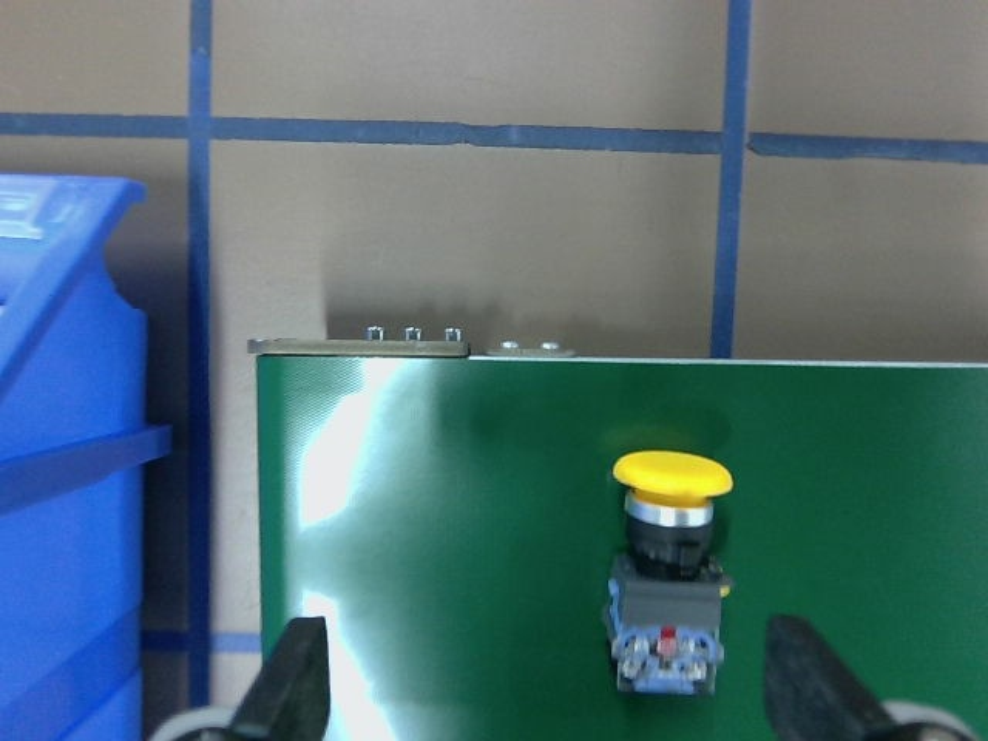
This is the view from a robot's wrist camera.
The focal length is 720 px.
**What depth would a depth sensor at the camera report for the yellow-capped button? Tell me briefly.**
Approximately 25.4 cm.

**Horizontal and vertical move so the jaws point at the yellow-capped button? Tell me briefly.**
4.6 cm right and 1.0 cm up, roughly.

